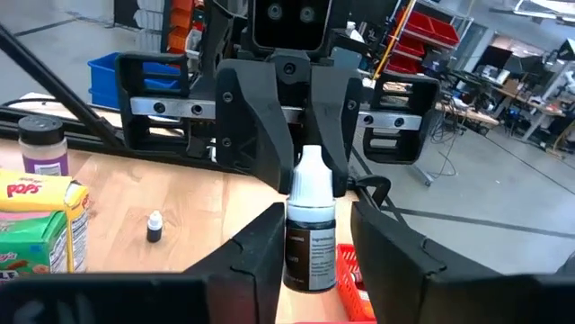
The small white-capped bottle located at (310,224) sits 14 mm from the gripper's fingertips.
